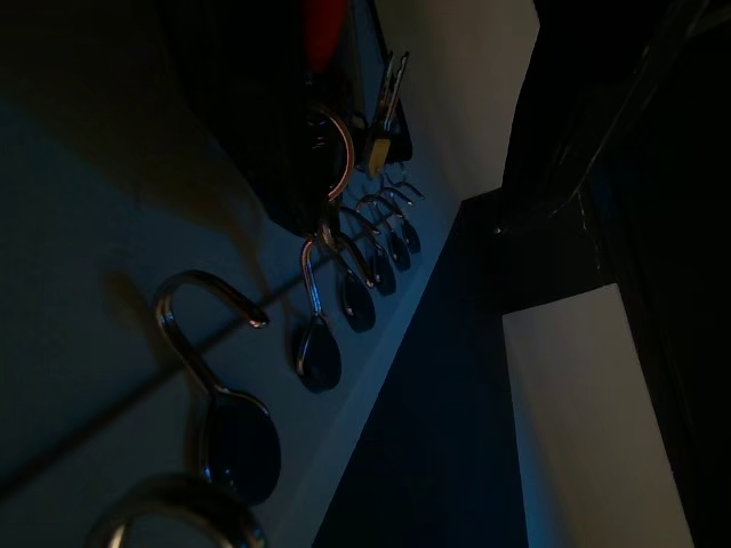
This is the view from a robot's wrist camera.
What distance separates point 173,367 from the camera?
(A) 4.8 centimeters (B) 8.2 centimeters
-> (B) 8.2 centimeters
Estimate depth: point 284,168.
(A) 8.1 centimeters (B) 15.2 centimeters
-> (A) 8.1 centimeters
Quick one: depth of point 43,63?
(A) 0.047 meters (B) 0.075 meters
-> (B) 0.075 meters
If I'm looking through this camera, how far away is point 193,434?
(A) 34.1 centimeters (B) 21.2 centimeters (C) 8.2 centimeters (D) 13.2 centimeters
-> (C) 8.2 centimeters
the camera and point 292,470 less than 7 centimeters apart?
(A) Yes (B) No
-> (B) No
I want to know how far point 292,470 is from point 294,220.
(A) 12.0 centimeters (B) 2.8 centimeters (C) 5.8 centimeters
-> (C) 5.8 centimeters
